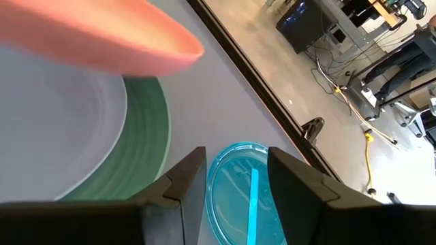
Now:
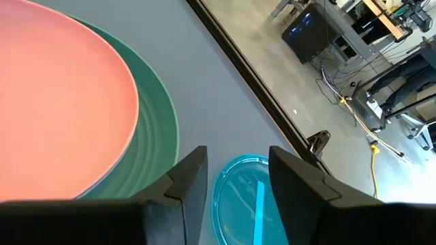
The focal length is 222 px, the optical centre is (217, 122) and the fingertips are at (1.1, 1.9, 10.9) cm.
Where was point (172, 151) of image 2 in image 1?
[163, 140]
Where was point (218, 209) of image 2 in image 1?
[212, 193]
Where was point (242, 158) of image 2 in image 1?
[235, 145]
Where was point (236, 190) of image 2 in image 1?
[230, 177]
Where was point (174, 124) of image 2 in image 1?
[165, 114]
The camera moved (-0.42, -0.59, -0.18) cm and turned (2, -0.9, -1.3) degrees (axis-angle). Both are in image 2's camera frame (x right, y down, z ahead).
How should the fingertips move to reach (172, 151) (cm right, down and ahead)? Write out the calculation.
Match in image 1: (163, 140)
Lens distortion: small
With the camera's turn undone = (163, 140) rotated by (-2, 0.9, 1.3) degrees = (166, 147)
Parallax in x = 166 − 172 = -6 px, too small to triangulate
Depth ≈ 23.1 cm
Right of the camera = (x − centre x) × depth / focal length = (172 − 217) × 23.1 / 222 = -4.7 cm
Down from the camera = (y − centre y) × depth / focal length = (151 − 122) × 23.1 / 222 = 3.0 cm
Offset = (right, down, depth) − fingertips = (-4.7, 3.0, 23.1) − (1.1, 1.9, 10.9) = (-5.8, 1.1, 12.2) cm
Between the fingers? no
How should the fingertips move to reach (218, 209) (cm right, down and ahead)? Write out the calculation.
Match in image 1: (212, 193)
Lens distortion: small
With the camera's turn undone = (212, 193) rotated by (-2, 0.9, 1.3) degrees = (214, 202)
Parallax in y = 202 − 209 = -7 px, too small to triangulate
Depth ≈ 25.7 cm
Right of the camera = (x − centre x) × depth / focal length = (218 − 217) × 25.7 / 222 = 0.1 cm
Down from the camera = (y − centre y) × depth / focal length = (209 − 122) × 25.7 / 222 = 10.1 cm
Offset = (right, down, depth) − fingertips = (0.1, 10.1, 25.7) − (1.1, 1.9, 10.9) = (-1.0, 8.2, 14.8) cm
Between the fingers? no
